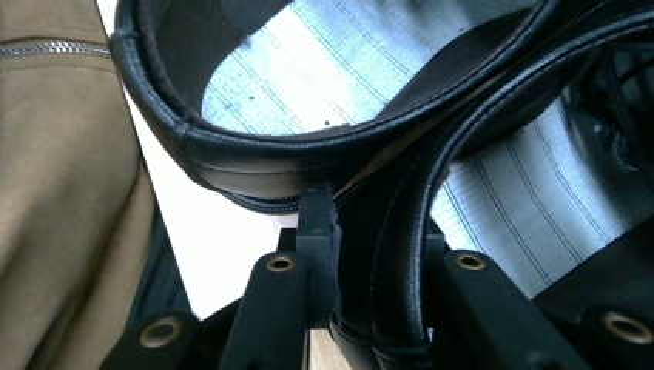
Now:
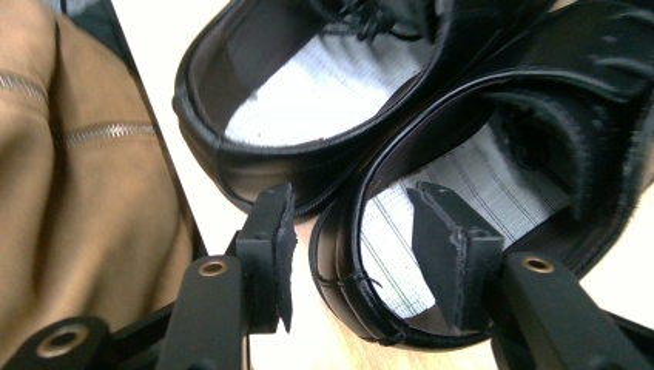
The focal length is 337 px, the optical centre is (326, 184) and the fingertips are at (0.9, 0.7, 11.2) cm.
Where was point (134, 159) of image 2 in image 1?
[80, 89]
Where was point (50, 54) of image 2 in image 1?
out of view
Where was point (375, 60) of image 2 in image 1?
[412, 9]
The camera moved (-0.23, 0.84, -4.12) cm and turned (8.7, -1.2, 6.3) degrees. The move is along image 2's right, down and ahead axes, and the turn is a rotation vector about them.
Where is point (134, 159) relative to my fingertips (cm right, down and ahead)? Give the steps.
Match in image 1: (80, 89)
Lens distortion: small
With the camera's turn undone = (80, 89) rotated by (-8.7, 1.2, -6.3) degrees = (91, 169)
Shift in x = 91 - 134 = -43 px
Pixels from centre = 91 - 326 = -235 px
Depth = (focal length * move right - pixels from centre * move ahead) / shift = (337 * (-0.23) - (-235) * (-4.12)) / (-43) = (-77.51 - 968.2) / (-43) = -1045.71 / (-43) = 24.3 cm
Right of the camera = (x - centre x) * depth / focal length = (134 - 326) * 24.3 / 337 = -13.8 cm
Down from the camera = (y - centre y) * depth / focal length = (159 - 184) * 24.3 / 337 = -1.8 cm
From the fingertips = (right, down, depth) - fingertips = (-13.8, -1.8, 24.3) - (0.9, 0.7, 11.2) = (-14.7, -2.5, 13.1) cm
Between the fingers? no
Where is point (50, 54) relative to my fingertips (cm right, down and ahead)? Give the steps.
Match in image 1: out of view, so can't triangulate
Depth by eye ~ 20.6 cm
Right of the camera ~ -17.1 cm
Down from the camera ~ -8.0 cm
From the fingertips = (right, down, depth) - fingertips = (-17.1, -8.0, 20.6) - (0.9, 0.7, 11.2) = (-18.0, -8.7, 9.4) cm
Between the fingers? no
